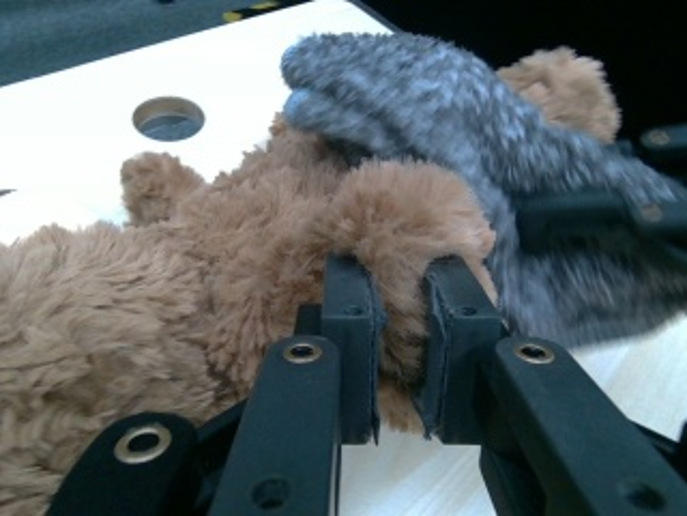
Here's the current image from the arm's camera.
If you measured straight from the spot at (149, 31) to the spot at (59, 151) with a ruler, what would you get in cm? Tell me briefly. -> ~139.1 centimetres
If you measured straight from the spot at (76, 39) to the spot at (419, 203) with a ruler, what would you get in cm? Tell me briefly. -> ~163.0 centimetres
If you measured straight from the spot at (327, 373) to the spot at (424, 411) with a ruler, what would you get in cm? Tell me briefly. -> ~3.0 centimetres
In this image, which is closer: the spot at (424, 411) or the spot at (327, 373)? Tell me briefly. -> The spot at (327, 373) is closest.
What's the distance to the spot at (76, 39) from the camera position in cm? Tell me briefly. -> Estimated at 136.8 centimetres.
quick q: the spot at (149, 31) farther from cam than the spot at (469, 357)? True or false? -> True.
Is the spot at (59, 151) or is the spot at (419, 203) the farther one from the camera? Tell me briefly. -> The spot at (59, 151) is further away.
